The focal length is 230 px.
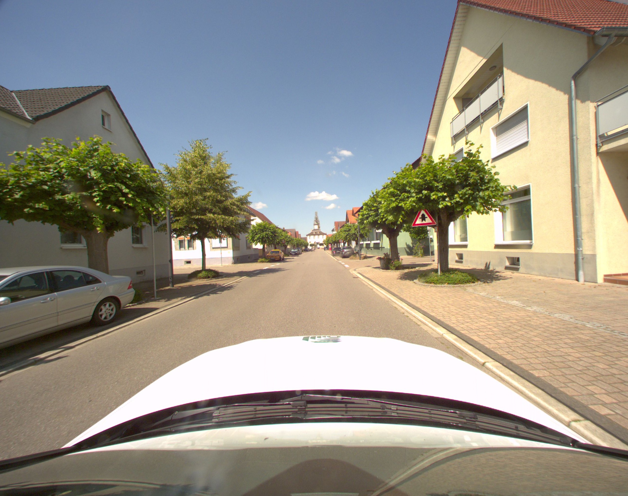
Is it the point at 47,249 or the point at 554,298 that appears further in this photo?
the point at 47,249

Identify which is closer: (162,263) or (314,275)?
(314,275)

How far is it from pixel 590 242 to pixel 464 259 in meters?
5.94

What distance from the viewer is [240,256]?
30344 mm

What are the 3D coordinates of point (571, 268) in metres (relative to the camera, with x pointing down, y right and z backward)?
(0.68, 7.79, -7.22)

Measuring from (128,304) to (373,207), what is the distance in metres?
11.8

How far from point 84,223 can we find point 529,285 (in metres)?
13.4

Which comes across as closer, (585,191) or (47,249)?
(585,191)

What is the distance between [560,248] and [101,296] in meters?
12.9

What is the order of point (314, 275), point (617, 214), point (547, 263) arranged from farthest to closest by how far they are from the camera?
point (314, 275) > point (547, 263) > point (617, 214)

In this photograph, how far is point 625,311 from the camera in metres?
4.33

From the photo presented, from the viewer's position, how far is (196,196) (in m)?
12.3

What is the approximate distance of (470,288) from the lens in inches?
290

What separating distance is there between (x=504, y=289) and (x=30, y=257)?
15.5m

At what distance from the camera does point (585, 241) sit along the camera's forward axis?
6.82 m

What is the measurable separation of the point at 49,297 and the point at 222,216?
8.45 meters

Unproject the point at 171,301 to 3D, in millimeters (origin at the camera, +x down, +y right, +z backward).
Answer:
(1796, -4872, -7789)

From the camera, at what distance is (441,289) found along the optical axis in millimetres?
7553

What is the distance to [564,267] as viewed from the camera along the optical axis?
7415 millimetres

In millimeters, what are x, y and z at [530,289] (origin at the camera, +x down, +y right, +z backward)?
(1179, 5933, -6585)

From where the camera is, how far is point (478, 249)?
11431 mm

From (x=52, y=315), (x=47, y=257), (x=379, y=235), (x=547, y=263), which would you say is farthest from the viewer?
(x=379, y=235)

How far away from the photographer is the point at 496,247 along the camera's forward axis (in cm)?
1023
